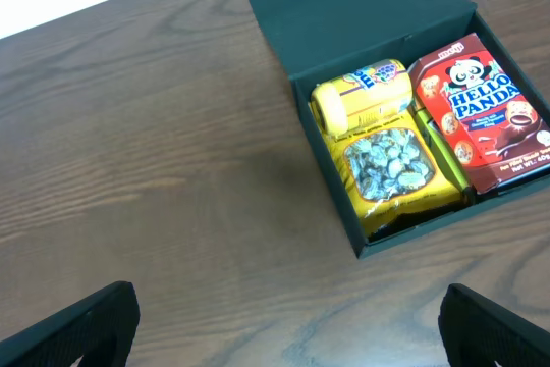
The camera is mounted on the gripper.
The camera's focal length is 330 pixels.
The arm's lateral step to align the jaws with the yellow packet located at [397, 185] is 11cm right.
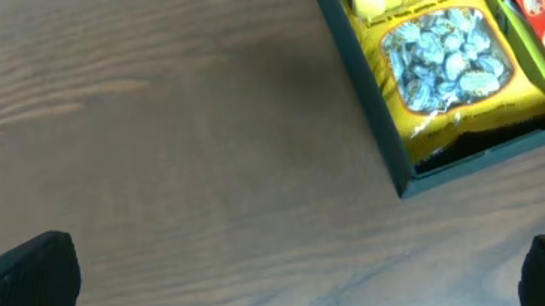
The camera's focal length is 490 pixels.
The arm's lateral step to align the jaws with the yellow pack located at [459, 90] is 11cm right.
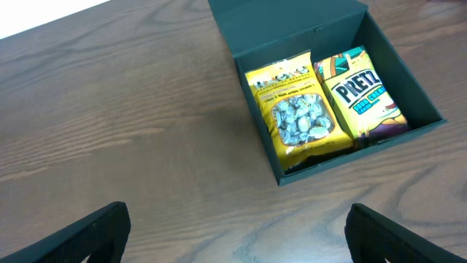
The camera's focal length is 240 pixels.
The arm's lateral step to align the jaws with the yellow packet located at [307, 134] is 10cm right.
